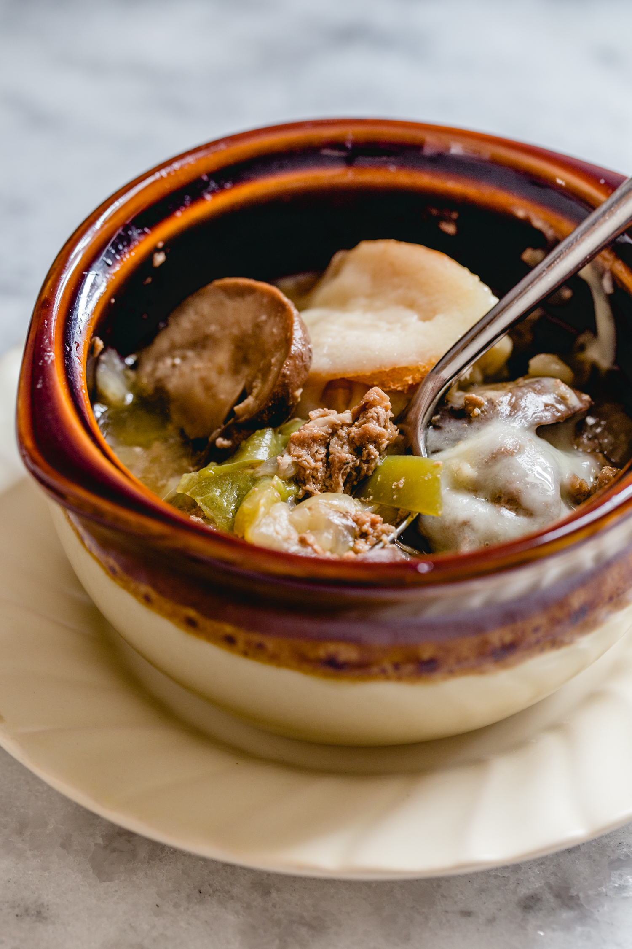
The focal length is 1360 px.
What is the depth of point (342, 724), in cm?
22.2
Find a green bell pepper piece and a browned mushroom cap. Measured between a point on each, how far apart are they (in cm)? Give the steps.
Green bell pepper piece: at (405, 484), depth ≈ 24.9 cm
Browned mushroom cap: at (229, 359), depth ≈ 28.7 cm
Difference across the image ≈ 4.3 cm
Depth difference = 28.7 - 24.9 = 3.8 cm
Total distance = √(difference across the image² + depth difference²) = √(4.3² + 3.8²) = 5.7 cm
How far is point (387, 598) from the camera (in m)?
0.200
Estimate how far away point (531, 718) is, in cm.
24.0
